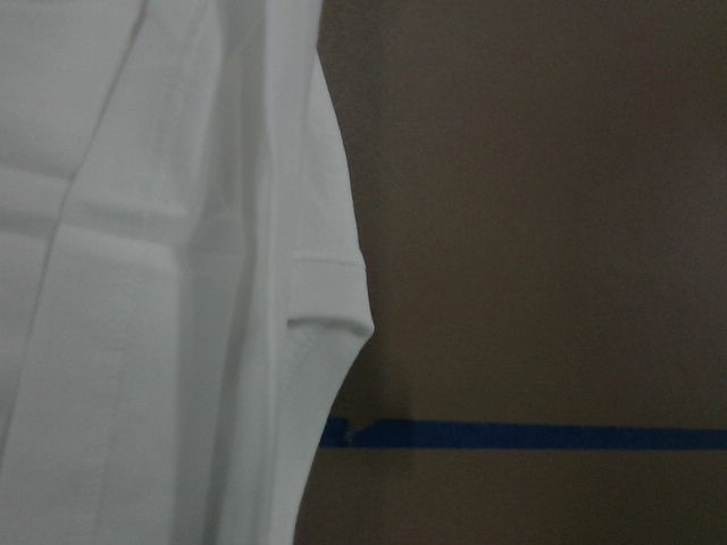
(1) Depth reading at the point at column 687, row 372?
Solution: 0.264 m
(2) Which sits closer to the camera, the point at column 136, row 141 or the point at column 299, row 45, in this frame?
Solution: The point at column 136, row 141
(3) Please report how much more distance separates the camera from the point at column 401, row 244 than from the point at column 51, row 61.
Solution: 0.045 m
